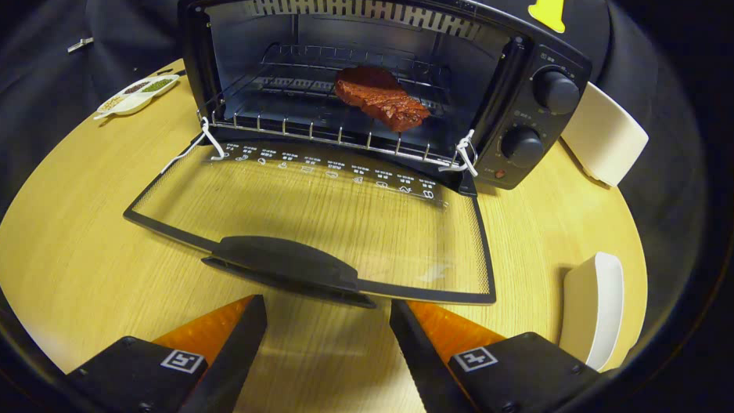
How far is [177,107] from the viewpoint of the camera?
0.938ft

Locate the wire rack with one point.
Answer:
(289,109)

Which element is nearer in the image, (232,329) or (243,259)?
(232,329)

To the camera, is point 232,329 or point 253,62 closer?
point 232,329

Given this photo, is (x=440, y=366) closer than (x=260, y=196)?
Yes

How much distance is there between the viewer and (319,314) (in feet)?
0.554

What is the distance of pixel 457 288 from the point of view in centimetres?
18.8

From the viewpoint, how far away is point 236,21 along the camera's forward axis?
15.2cm

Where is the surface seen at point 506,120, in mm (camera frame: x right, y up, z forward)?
(117, 77, 177)

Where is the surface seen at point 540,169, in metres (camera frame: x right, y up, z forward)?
(0.276, 0.061, 0.332)

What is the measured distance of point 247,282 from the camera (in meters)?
0.173

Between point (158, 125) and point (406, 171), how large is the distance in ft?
1.126

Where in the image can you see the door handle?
(285,266)

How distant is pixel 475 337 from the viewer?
9.9 centimetres

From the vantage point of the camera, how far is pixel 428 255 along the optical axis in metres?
0.209

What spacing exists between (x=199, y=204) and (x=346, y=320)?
169mm

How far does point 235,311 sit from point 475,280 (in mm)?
182

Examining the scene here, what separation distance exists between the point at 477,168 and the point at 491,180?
30mm

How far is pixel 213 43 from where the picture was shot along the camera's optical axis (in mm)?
144
